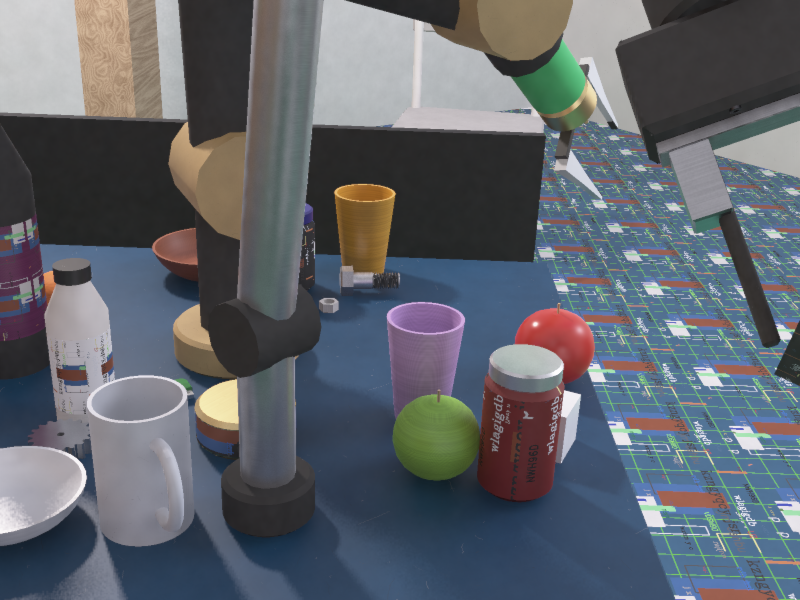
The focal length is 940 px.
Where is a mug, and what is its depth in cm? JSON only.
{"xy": [141, 459], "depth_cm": 64.0}
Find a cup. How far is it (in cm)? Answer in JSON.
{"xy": [364, 225], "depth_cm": 111.3}
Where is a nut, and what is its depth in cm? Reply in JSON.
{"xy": [328, 305], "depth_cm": 104.8}
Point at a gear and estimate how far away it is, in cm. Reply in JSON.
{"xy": [63, 437], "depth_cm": 76.9}
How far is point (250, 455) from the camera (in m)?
0.669
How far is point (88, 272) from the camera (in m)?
0.774
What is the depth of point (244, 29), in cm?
80.1
